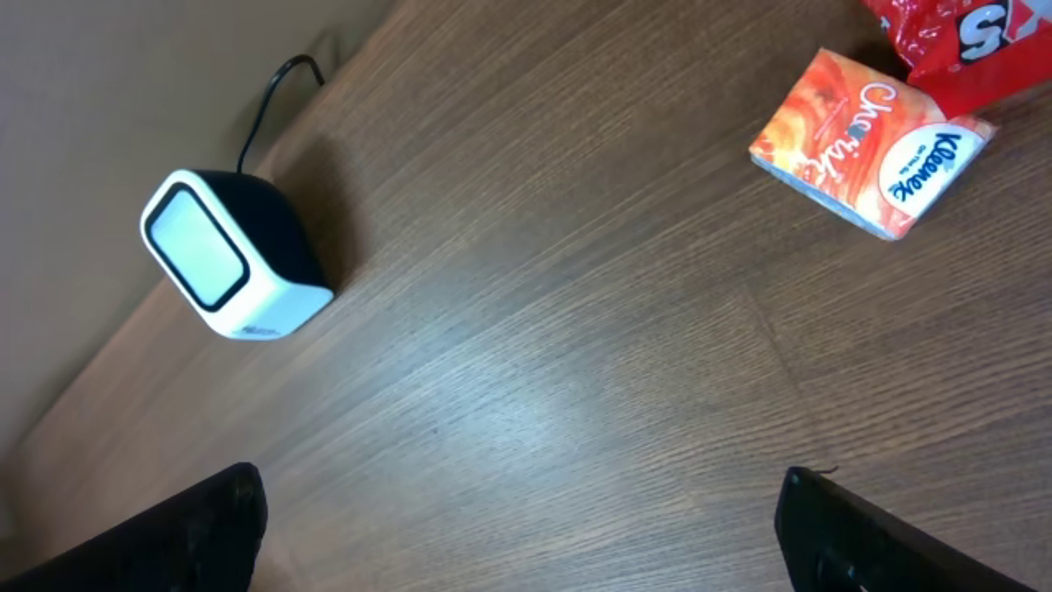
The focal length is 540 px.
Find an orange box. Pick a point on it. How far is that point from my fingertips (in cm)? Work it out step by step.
Where the fingertips would meet: at (519, 491), depth ~ 9.5 cm
Orange box: at (860, 142), depth ~ 21.7 cm
Ahead = object depth - fingertip depth = 21.7 - 9.5 = 12.2 cm
Right of the fingertips ~ 13.9 cm
Down from the fingertips ~ -9.7 cm
Distance = sqrt(ahead**2 + right**2 + down**2) = sqrt(12.2**2 + 13.9**2 + (-9.7)**2) = 20.9 cm
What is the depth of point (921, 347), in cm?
23.6
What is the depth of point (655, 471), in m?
0.300
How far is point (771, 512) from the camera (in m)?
0.271
